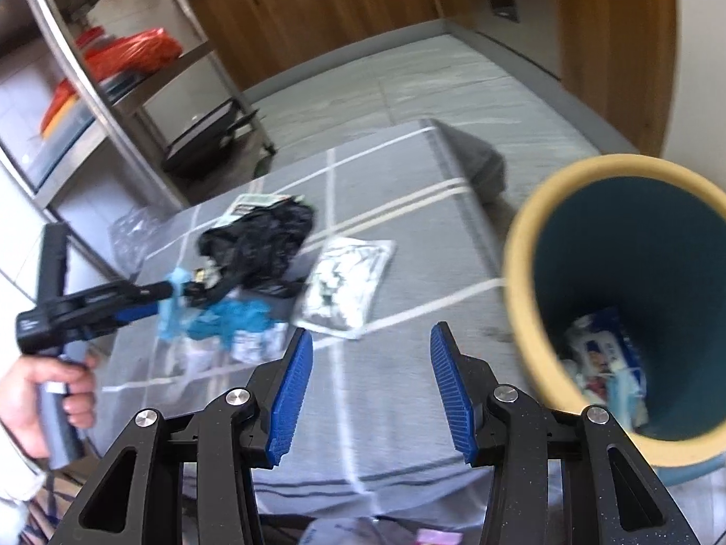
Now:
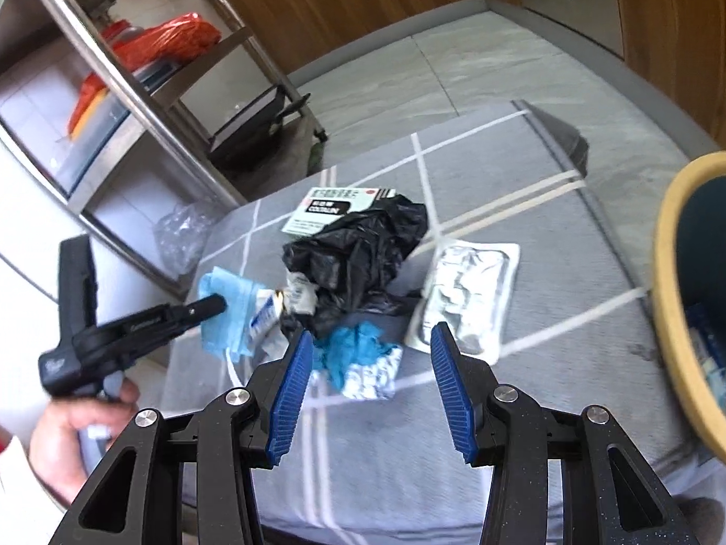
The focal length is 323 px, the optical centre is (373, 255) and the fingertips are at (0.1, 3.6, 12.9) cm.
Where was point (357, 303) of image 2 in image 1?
[243, 281]
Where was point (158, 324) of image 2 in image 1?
[113, 297]
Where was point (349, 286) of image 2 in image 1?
[235, 266]
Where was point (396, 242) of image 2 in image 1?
[289, 237]
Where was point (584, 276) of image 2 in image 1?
[448, 267]
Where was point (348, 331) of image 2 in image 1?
[238, 304]
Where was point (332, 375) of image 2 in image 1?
[223, 339]
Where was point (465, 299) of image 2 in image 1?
[338, 284]
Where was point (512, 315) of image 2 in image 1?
[378, 299]
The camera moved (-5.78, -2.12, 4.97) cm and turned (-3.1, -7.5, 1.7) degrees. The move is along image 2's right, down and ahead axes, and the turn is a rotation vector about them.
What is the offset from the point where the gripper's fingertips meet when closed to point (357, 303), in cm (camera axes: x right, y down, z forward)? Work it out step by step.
Match in image 1: (243, 281)
Lens distortion: too large to triangulate
Depth by eye ≈ 19.7 cm
Right of the camera = (x − centre x) × depth / focal length = (357 − 373) × 19.7 / 323 = -1.0 cm
Down from the camera = (y − centre y) × depth / focal length = (303 − 255) × 19.7 / 323 = 2.9 cm
From the fingertips = (right, down, depth) − fingertips = (-1.0, 2.9, 19.7) − (0.1, 3.6, 12.9) = (-1.1, -0.7, 6.8) cm
Would the fingertips close on that exact spot? no
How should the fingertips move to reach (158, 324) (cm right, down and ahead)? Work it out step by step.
Match in image 1: (113, 297)
Lens distortion: significant, but it mostly cancels in the depth
Corrected for the turn = (113, 297) rotated by (3.1, 7.5, -1.7) degrees = (179, 283)
Parallax in y = 283 − 324 = -41 px
Pixels from centre = 283 − 255 = 28 px
Depth = (focal length × move down − pixels from centre × move ahead) / parallax = (323 × (-2.12) − 28 × 4.97) / (-41) = (-684.76 − 139.16) / (-41) = -823.92 / (-41) = 20.1 cm
Right of the camera ≈ -16.4 cm
Down from the camera ≈ 5.3 cm
From the fingertips = (right, down, depth) − fingertips = (-16.4, 5.3, 20.1) − (0.1, 3.6, 12.9) = (-16.5, 1.7, 7.2) cm
Would the fingertips close on that exact spot? no
